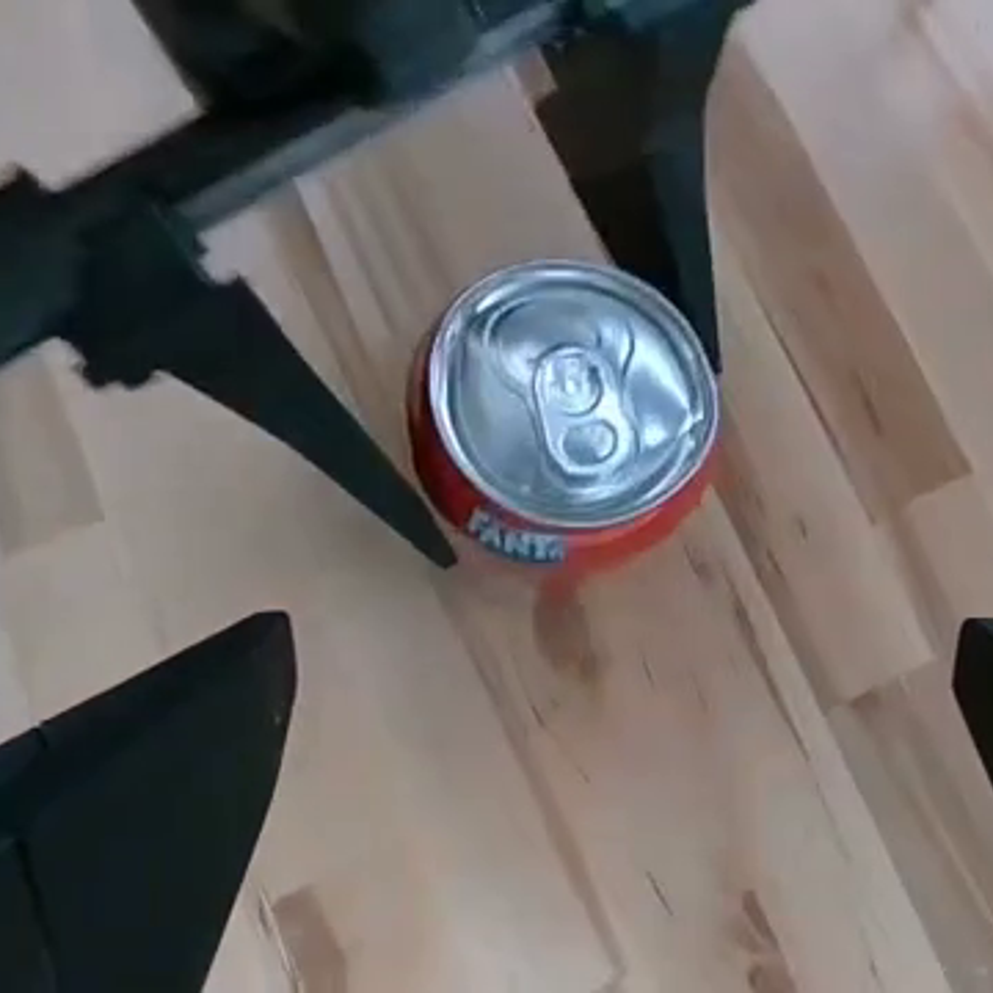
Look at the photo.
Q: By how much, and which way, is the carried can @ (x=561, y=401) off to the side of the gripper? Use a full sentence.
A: The left/right displacement of the carried can @ (x=561, y=401) relative to the tool tip is 0.4 inches left.
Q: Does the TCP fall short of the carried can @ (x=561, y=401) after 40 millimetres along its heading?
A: yes
